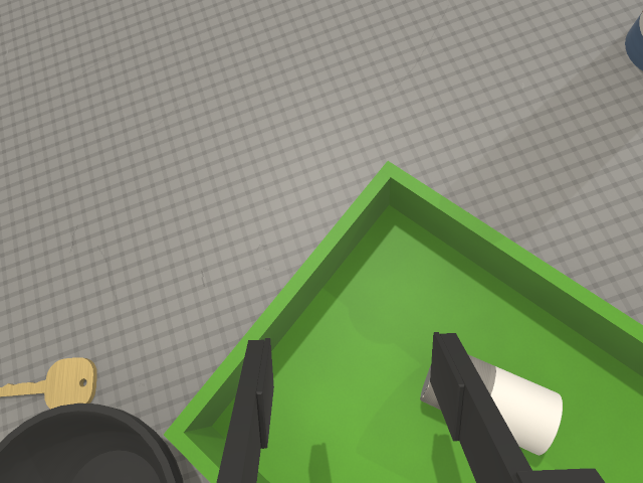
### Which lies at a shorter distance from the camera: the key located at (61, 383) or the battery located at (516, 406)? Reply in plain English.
Comparing how far the key located at (61, 383) and the battery located at (516, 406) are from the camera, the nearer is the battery.

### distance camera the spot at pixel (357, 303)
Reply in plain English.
Looking through the camera, the spot at pixel (357, 303) is about 22.5 centimetres away.

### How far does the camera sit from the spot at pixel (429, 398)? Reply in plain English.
Looking through the camera, the spot at pixel (429, 398) is about 18.9 centimetres away.

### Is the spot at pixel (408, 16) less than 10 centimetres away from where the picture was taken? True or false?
False.

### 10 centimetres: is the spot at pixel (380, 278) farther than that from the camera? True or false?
True.

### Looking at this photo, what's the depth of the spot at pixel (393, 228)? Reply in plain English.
Looking through the camera, the spot at pixel (393, 228) is about 23.4 centimetres away.

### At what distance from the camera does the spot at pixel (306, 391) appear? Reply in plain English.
Looking through the camera, the spot at pixel (306, 391) is about 21.5 centimetres away.

